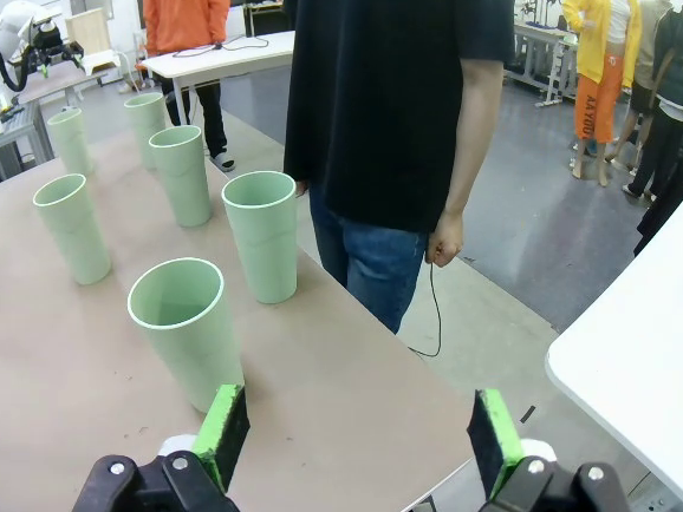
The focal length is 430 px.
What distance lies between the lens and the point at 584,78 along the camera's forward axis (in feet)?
8.300

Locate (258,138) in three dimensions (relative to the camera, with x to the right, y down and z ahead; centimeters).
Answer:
(-69.2, -98.8, 341.4)

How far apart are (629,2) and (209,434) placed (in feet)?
10.816

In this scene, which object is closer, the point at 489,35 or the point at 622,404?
the point at 622,404

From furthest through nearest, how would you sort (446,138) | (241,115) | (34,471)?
1. (241,115)
2. (446,138)
3. (34,471)

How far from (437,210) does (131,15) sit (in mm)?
5961

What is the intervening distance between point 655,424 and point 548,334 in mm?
1427

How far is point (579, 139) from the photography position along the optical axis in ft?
9.336

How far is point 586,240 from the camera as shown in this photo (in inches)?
90.88

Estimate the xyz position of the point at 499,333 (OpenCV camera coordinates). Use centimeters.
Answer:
(68.8, 33.2, 174.0)

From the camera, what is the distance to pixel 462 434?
41.4 cm

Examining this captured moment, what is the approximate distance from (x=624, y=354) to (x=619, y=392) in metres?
0.074

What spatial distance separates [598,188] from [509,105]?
1827 millimetres

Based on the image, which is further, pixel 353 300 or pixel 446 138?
pixel 446 138

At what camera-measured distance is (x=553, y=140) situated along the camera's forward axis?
11.484 feet

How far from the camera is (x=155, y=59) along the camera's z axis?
209.1 cm

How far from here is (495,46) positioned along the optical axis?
0.537 meters

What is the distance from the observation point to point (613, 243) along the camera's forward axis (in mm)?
2281

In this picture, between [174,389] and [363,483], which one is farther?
[174,389]

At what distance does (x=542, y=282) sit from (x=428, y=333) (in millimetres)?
743

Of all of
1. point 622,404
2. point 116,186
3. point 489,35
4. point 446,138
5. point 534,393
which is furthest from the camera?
point 534,393

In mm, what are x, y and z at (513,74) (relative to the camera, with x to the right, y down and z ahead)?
(2331, -2471, 5086)

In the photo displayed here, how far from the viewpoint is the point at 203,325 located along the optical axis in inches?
13.28
